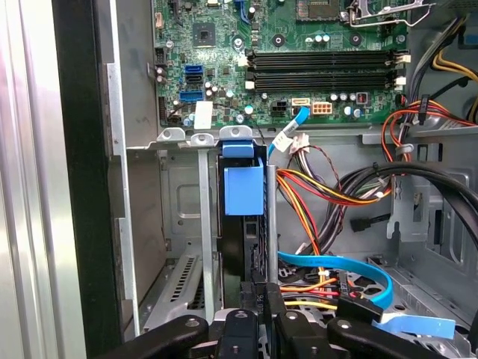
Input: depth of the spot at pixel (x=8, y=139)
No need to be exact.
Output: The distance from the camera to the spot at pixel (x=8, y=139) is 315 mm.
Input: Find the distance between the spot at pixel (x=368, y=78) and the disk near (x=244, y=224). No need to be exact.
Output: The real-world distance between the spot at pixel (x=368, y=78) and the disk near (x=244, y=224) is approximately 210 mm.
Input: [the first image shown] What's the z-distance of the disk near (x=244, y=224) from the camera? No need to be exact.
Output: In camera coordinates, the disk near (x=244, y=224) has a depth of 164 mm.
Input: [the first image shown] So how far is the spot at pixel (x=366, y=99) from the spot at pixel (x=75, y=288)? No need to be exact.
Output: Straight-line distance, the spot at pixel (x=366, y=99) to the spot at pixel (x=75, y=288): 375 mm.
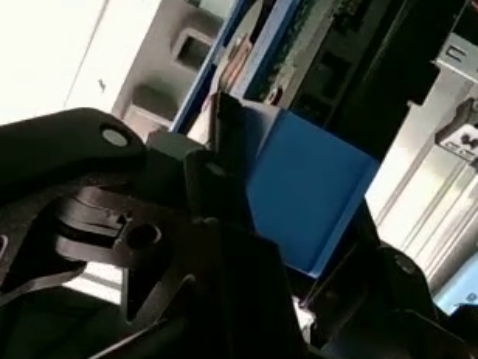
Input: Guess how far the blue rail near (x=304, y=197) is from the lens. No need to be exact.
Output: The depth of the blue rail near (x=304, y=197) is 124 mm.
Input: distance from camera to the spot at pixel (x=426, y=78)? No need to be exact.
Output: The spot at pixel (x=426, y=78) has a depth from the camera of 124 mm.
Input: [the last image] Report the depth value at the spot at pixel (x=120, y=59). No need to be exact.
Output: Judging by eye, the spot at pixel (x=120, y=59) is 488 mm from the camera.
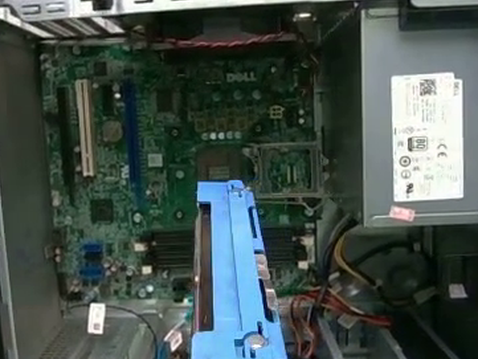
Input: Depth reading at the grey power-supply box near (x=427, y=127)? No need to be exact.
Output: The camera sees the grey power-supply box near (x=427, y=127) at a depth of 331 mm.
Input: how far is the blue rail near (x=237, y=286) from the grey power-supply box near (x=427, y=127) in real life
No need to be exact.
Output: The distance separating the grey power-supply box near (x=427, y=127) and the blue rail near (x=237, y=286) is roughly 209 mm.
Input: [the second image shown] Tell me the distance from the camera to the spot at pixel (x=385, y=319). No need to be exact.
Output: The estimated depth of the spot at pixel (x=385, y=319) from the camera is 108 mm.
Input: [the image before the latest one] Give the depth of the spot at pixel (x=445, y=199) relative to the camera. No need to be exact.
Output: From the lens, the spot at pixel (x=445, y=199) is about 574 mm away.
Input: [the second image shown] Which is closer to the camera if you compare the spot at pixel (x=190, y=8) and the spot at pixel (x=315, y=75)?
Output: Measured from the camera, the closer of the spot at pixel (x=190, y=8) and the spot at pixel (x=315, y=75) is the spot at pixel (x=315, y=75).
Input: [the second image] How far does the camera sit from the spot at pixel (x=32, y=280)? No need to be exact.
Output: Seen from the camera, the spot at pixel (x=32, y=280) lies at a depth of 100 mm.
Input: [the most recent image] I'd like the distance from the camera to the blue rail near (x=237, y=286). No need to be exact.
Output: The blue rail near (x=237, y=286) has a depth from the camera of 171 mm.
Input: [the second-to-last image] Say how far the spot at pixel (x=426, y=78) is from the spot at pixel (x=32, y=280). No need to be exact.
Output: Taking depth into account, the spot at pixel (x=426, y=78) and the spot at pixel (x=32, y=280) are 84 mm apart.
